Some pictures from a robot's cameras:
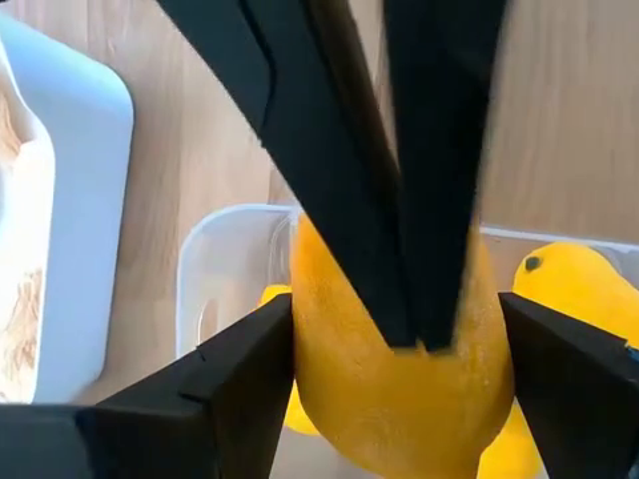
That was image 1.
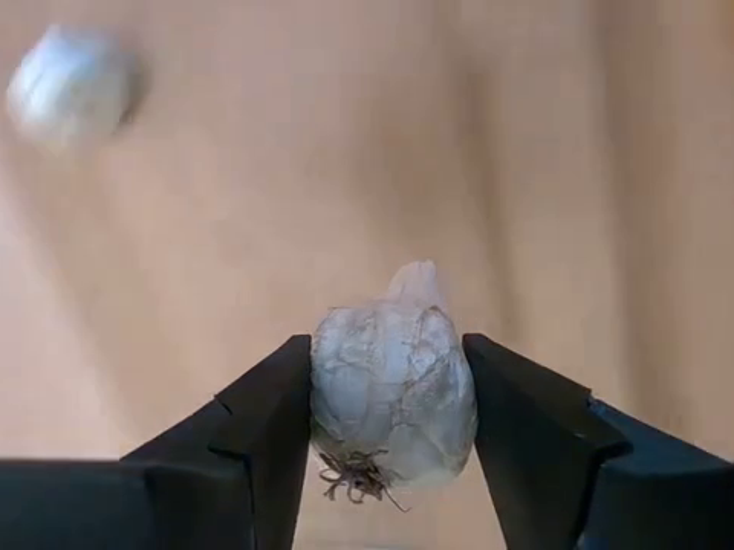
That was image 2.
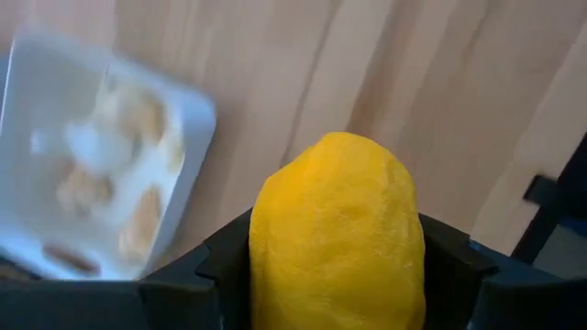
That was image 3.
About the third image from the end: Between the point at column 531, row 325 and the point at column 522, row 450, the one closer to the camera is the point at column 531, row 325.
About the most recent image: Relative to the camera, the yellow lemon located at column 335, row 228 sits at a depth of 70 millimeters.
